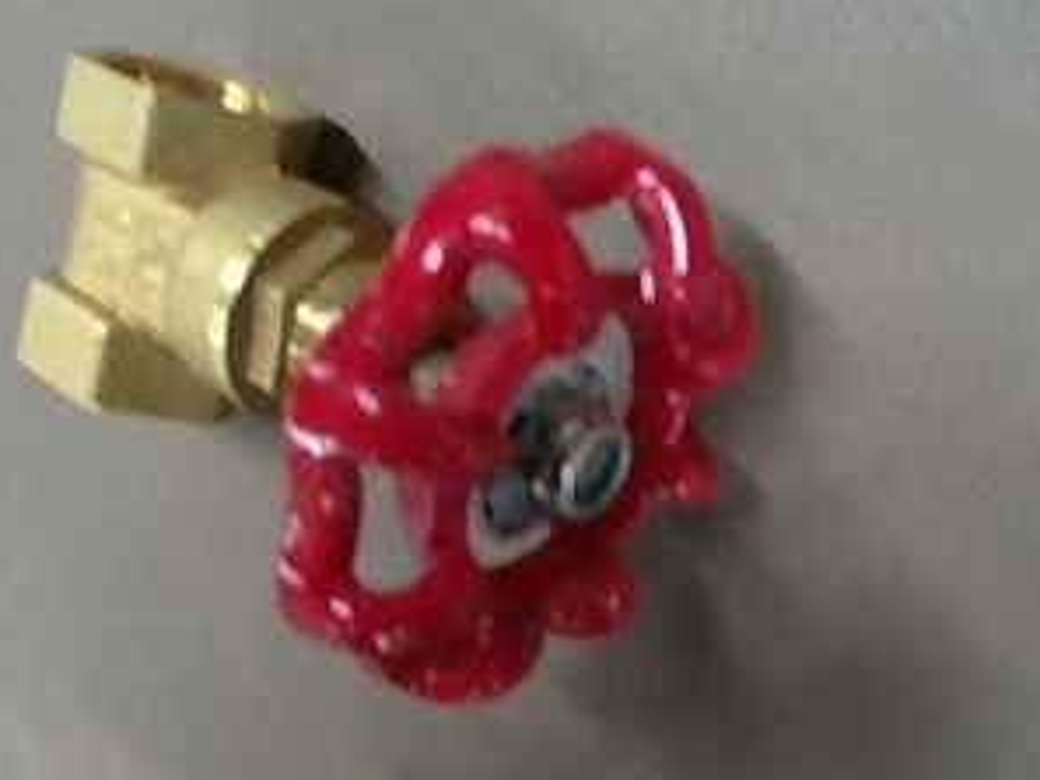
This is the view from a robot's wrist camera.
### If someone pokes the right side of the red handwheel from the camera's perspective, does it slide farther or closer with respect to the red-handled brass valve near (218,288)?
Closer

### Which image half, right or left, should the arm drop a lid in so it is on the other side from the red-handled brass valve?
Right

